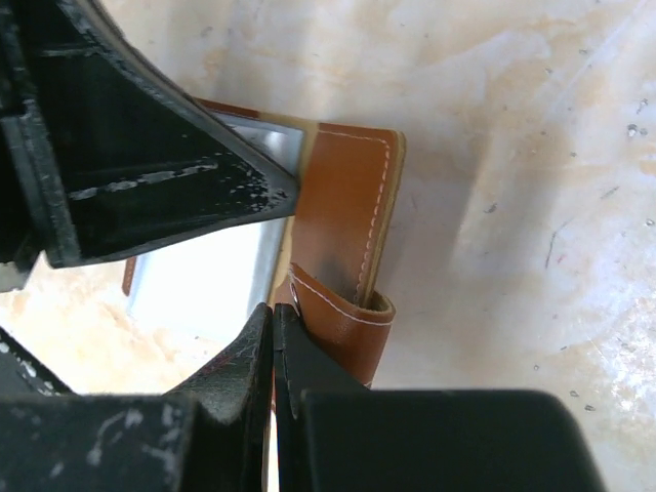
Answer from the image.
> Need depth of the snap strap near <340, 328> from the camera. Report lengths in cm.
10.9 cm from the camera.
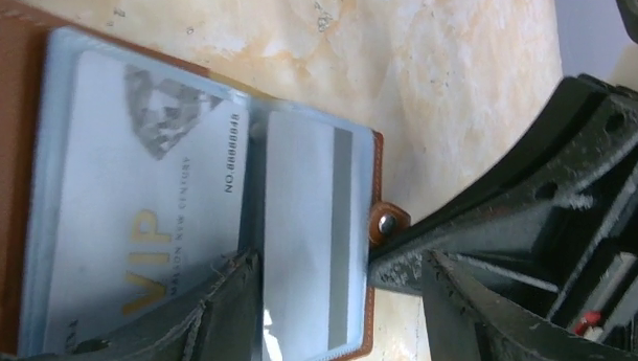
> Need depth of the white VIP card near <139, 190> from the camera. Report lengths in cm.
11.6 cm from the camera.
